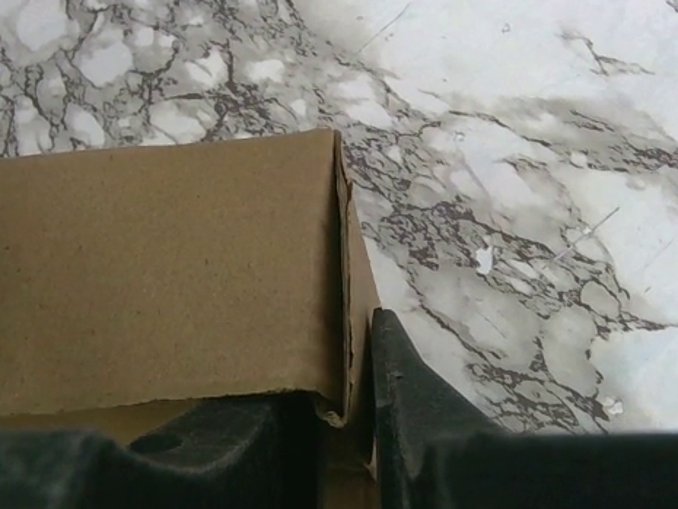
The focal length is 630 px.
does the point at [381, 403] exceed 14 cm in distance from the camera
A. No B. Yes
A.
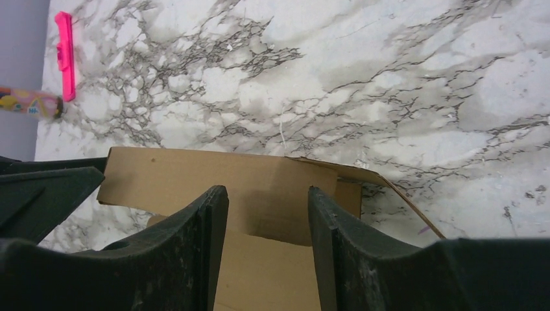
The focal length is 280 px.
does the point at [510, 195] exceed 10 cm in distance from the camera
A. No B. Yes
B.
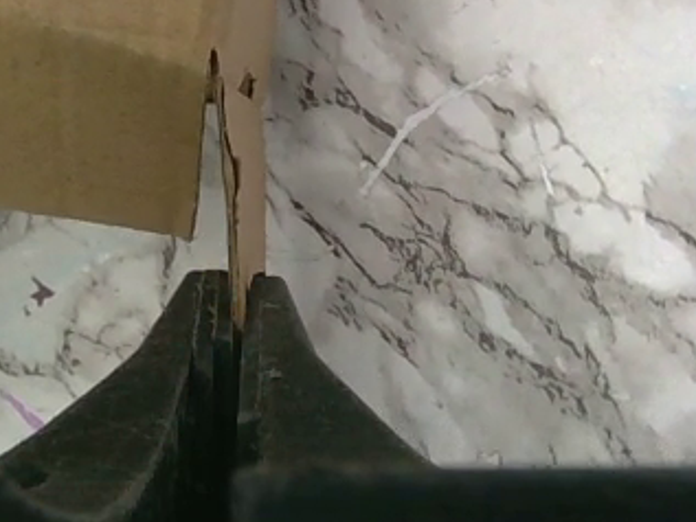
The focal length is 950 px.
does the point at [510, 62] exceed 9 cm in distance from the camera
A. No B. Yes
B.
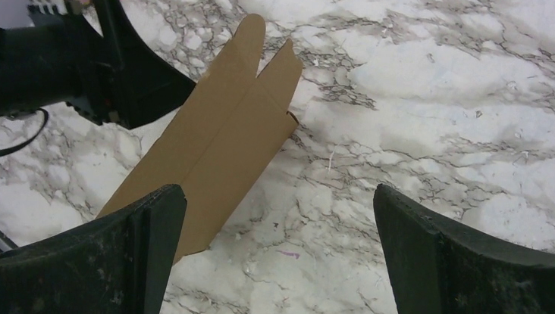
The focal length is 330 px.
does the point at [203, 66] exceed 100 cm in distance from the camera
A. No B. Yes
A.
